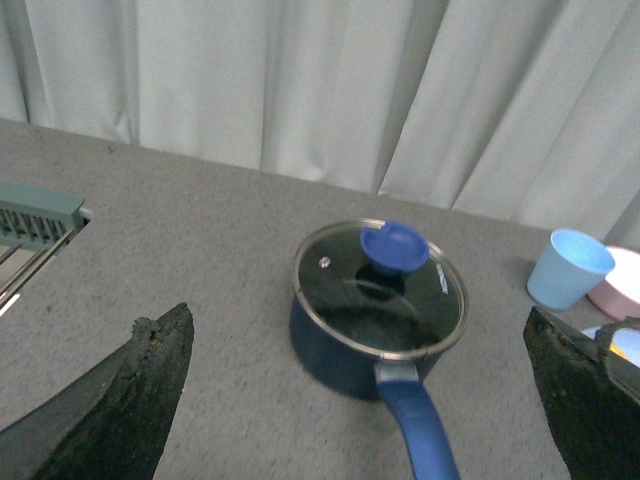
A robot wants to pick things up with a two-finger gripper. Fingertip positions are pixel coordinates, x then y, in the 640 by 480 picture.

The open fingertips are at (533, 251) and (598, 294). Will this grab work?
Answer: Yes

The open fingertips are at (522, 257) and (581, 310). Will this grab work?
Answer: No

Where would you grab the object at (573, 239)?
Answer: [[535, 248], [605, 288]]

